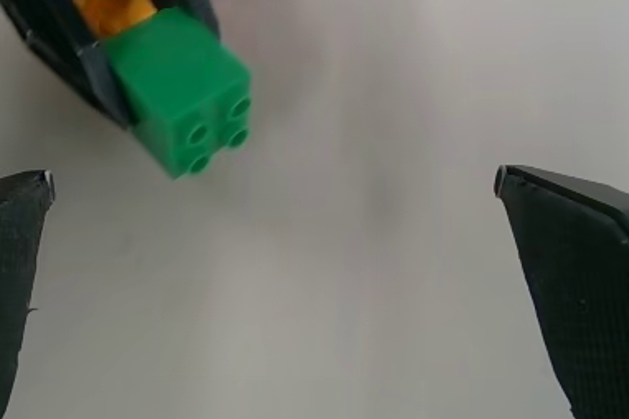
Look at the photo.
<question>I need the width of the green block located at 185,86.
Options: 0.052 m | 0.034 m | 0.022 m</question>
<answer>0.034 m</answer>
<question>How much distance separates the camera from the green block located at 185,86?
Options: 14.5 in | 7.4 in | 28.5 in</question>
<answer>7.4 in</answer>
